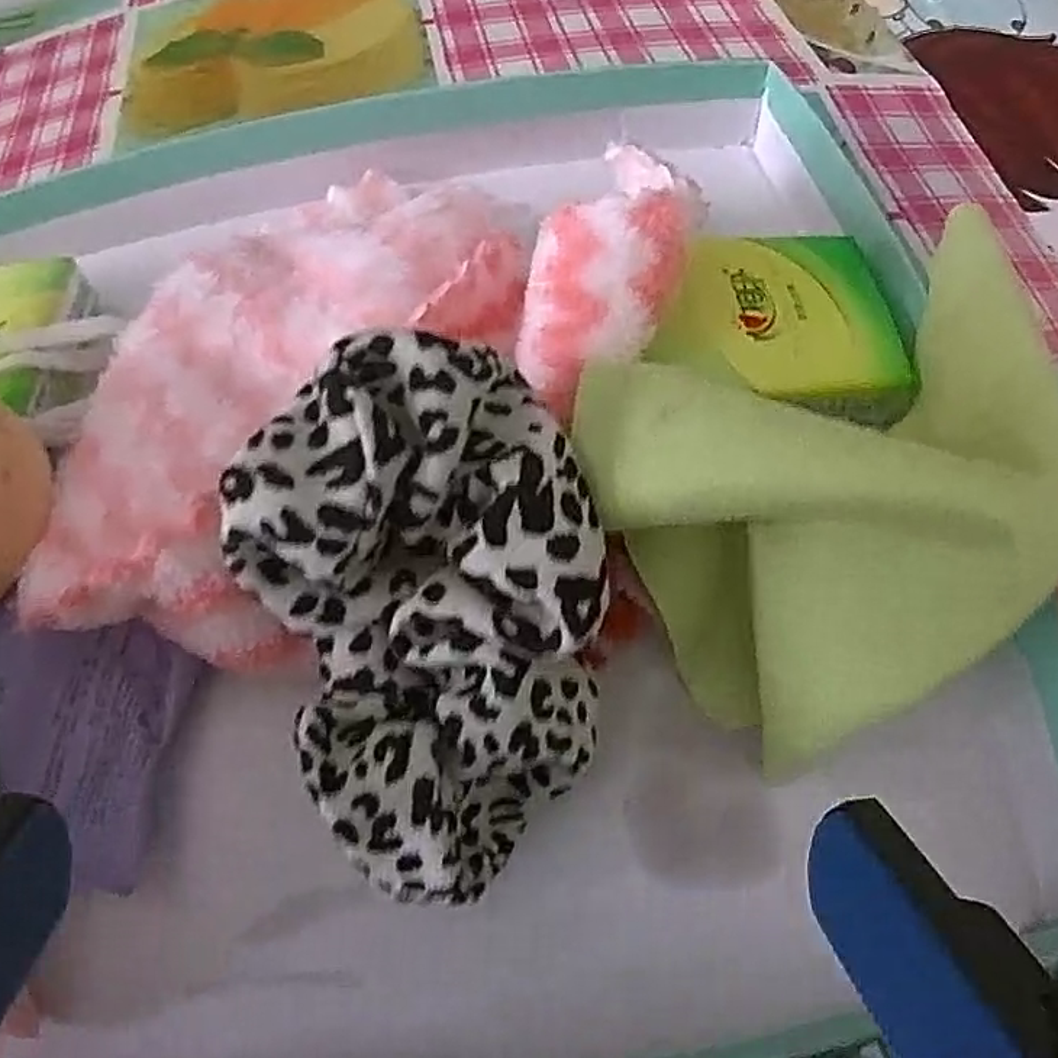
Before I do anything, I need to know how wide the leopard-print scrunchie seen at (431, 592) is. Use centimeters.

about 5.3 cm

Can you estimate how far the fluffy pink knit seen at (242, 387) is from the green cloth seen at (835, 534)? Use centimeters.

about 12.0 cm

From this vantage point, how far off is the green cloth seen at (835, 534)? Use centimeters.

about 12.9 cm

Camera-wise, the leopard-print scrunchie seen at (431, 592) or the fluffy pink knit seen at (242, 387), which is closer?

the leopard-print scrunchie

